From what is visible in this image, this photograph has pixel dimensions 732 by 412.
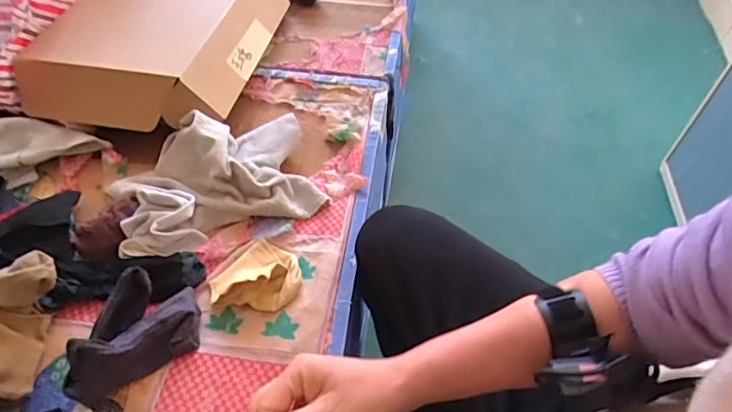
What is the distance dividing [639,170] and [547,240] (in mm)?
356

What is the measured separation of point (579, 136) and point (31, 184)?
1.387 m

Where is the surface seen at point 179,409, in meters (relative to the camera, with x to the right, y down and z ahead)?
(-0.195, 0.214, 0.533)

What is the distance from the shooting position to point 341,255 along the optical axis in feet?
2.161

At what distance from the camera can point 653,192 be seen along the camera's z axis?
1.432 metres

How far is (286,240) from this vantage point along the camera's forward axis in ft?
2.192

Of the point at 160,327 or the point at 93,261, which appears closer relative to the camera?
the point at 160,327

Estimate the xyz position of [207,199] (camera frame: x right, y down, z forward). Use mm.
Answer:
(-209, -8, 670)

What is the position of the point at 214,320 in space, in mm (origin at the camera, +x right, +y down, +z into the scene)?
(-180, 136, 602)

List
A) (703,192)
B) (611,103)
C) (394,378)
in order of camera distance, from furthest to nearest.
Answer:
(611,103)
(703,192)
(394,378)

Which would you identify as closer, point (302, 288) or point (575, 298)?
point (575, 298)

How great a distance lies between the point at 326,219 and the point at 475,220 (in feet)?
2.660

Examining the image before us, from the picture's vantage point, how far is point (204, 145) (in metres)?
0.673

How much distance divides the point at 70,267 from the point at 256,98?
1.285 feet

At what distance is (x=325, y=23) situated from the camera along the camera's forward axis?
99.3 cm

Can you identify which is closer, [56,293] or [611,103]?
[56,293]

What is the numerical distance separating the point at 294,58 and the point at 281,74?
57 millimetres

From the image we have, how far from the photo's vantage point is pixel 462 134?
1587 mm

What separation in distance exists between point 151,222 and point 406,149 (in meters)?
0.949

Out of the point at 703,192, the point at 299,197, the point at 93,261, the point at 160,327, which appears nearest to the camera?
the point at 160,327

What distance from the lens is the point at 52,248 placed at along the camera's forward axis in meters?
0.649

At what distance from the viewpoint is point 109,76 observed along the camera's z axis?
28.96 inches

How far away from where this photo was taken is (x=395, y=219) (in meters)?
0.648
